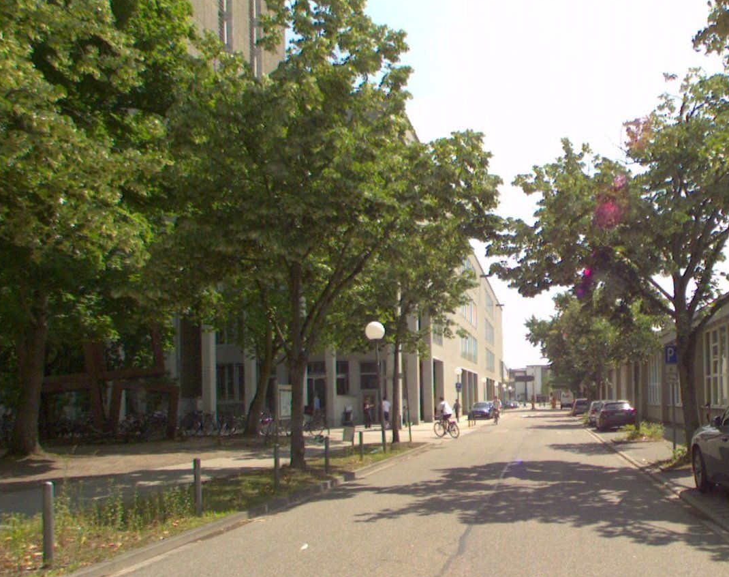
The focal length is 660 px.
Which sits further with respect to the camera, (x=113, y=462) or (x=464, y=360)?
(x=464, y=360)

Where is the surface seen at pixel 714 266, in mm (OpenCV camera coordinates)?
(9319, -759, 16317)

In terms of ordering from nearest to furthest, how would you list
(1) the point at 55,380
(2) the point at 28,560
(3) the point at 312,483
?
(2) the point at 28,560, (3) the point at 312,483, (1) the point at 55,380

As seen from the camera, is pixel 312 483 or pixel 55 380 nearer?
pixel 312 483

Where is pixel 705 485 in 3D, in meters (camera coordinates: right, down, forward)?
(5.25, 2.94, 9.08)

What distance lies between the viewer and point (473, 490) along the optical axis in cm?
1111

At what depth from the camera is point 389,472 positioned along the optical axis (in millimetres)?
15039

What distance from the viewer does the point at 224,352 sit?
5306 centimetres

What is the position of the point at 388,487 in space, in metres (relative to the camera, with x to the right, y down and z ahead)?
(0.48, 3.63, 12.26)

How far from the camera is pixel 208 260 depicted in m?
15.0

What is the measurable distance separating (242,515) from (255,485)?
2695 mm

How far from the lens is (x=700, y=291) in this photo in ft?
45.5

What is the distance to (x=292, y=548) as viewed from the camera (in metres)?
7.25

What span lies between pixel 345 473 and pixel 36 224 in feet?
25.2

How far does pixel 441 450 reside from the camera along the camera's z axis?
70.6ft

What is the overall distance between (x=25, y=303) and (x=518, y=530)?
17655mm

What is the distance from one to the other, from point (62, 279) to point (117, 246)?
9.50 m

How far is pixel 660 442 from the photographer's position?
19.9 metres

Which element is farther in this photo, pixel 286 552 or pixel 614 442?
pixel 614 442

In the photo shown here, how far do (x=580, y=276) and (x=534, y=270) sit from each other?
3.75 metres

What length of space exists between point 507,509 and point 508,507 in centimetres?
20

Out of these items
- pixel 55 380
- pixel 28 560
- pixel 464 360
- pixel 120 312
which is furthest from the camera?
pixel 464 360

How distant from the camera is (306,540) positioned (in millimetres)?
7586
